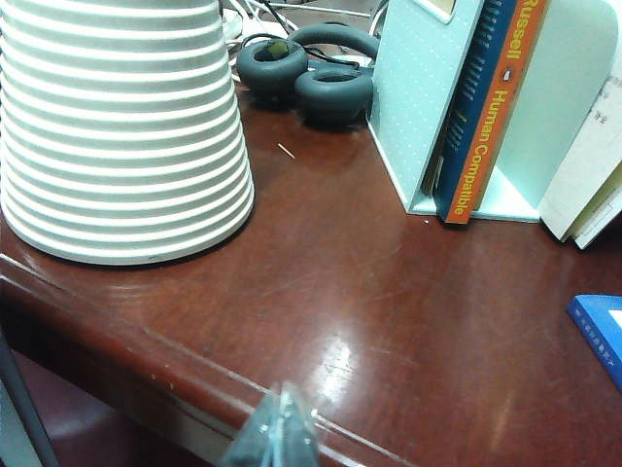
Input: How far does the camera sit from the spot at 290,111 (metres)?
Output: 0.497
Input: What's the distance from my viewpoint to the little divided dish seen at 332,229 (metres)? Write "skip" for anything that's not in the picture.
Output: skip
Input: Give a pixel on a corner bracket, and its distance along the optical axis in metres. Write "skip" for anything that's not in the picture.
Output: skip
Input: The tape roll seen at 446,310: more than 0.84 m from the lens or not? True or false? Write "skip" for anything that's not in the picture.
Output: skip
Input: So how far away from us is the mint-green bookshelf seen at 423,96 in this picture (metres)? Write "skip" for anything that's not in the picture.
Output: 0.356
